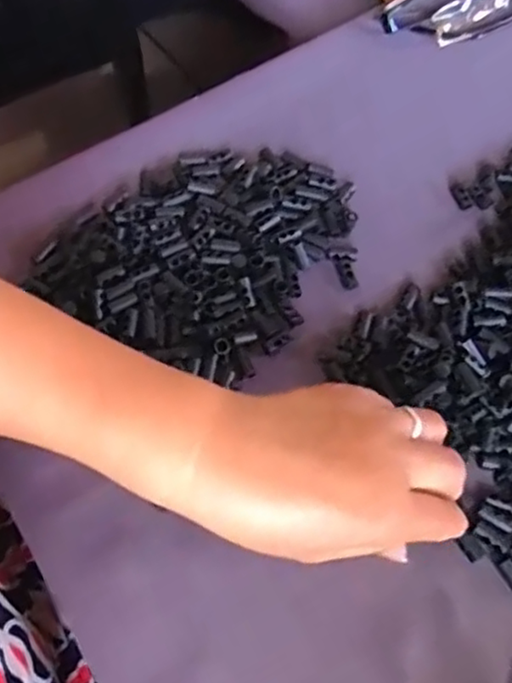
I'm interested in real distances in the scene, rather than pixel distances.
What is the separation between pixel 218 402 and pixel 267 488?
0.043m

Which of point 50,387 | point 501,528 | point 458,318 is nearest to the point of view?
point 50,387

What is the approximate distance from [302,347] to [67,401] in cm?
16.1

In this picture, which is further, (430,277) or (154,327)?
(430,277)

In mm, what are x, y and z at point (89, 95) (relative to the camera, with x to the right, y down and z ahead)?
(-225, -332, 838)

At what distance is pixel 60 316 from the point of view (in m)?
0.292

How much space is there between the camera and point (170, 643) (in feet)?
1.015

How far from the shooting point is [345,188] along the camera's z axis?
0.426 m

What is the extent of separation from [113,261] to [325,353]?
13.8 centimetres

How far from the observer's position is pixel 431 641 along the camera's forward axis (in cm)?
32.5

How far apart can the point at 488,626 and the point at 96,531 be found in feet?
0.650

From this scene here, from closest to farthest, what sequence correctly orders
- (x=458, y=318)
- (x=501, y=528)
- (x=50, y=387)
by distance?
(x=50, y=387), (x=501, y=528), (x=458, y=318)

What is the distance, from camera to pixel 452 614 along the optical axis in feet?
1.088

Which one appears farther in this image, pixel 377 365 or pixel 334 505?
pixel 377 365

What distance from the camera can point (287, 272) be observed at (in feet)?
1.300

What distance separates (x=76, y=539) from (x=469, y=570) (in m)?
0.199

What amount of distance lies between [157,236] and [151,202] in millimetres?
29

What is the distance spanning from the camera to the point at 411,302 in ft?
1.305

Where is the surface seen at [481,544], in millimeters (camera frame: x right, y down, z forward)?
(113, 103, 344)

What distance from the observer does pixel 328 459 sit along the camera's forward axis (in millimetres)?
278

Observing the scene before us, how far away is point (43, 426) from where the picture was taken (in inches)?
10.81

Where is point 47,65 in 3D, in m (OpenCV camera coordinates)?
(-0.262, -0.347, 0.775)

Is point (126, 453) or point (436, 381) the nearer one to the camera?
point (126, 453)
